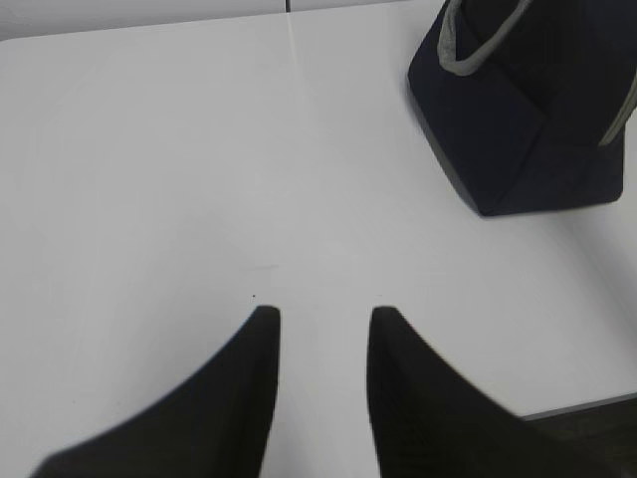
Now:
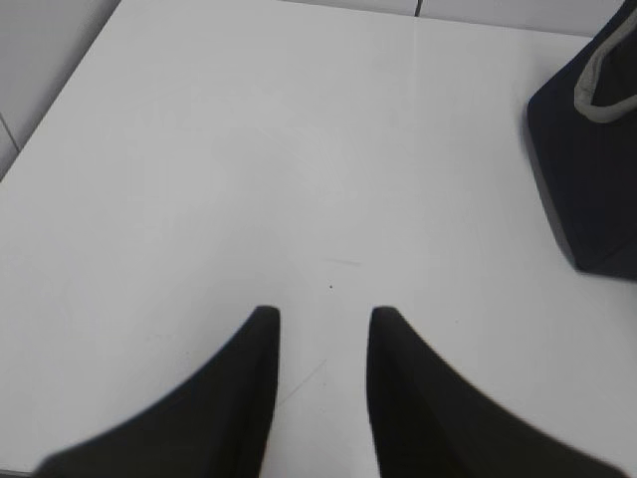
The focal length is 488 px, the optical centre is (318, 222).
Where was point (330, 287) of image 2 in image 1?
[254, 297]
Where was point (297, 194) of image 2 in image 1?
[203, 215]
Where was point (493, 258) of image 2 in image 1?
[403, 226]
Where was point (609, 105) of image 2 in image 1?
[468, 56]
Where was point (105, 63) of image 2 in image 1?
out of view
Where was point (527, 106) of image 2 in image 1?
[407, 74]
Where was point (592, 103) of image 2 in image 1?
[456, 58]
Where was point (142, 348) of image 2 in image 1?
[73, 412]
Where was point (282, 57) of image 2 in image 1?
[161, 82]
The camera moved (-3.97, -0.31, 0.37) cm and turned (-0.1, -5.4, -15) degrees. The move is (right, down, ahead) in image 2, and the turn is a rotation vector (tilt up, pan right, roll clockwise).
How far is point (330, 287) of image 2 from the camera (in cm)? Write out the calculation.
Match in image 1: (254, 297)
Lens distortion: small
Without the rotation = (254, 297) rotated by (0.1, 5.4, 15) degrees = (283, 282)
Shift in x = 283 − 330 = -47 px
Pixels from centre = 283 − 318 = -35 px
Depth = (focal length × move right − pixels from centre × move ahead) ÷ shift = (488 × (-3.97) − (-35) × 0.37) ÷ (-47) = (-1937.36 − (-12.95)) ÷ (-47) = -1924.41 ÷ (-47) = 40.9 cm
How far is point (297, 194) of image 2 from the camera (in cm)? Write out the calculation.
Match in image 1: (203, 215)
Lens distortion: small
Without the rotation = (203, 215) rotated by (0.1, 5.4, 15) degrees = (256, 191)
Shift in x = 256 − 297 = -41 px
Pixels from centre = 256 − 318 = -62 px
Depth = (focal length × move right − pixels from centre × move ahead) ÷ shift = (488 × (-3.97) − (-62) × 0.37) ÷ (-41) = (-1937.36 − (-22.94)) ÷ (-41) = -1914.42 ÷ (-41) = 46.7 cm
